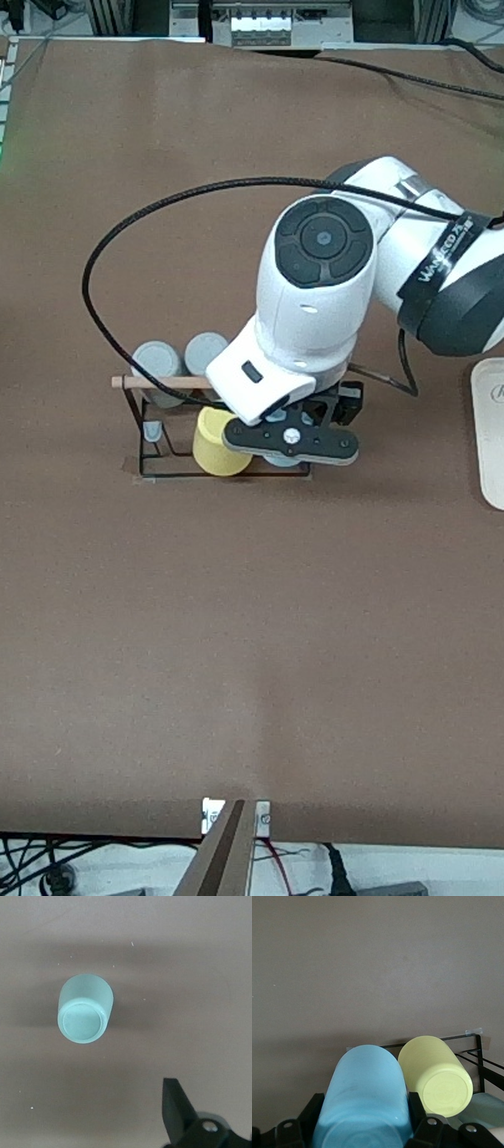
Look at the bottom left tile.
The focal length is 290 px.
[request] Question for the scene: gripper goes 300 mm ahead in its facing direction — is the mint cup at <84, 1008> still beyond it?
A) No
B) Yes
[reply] A
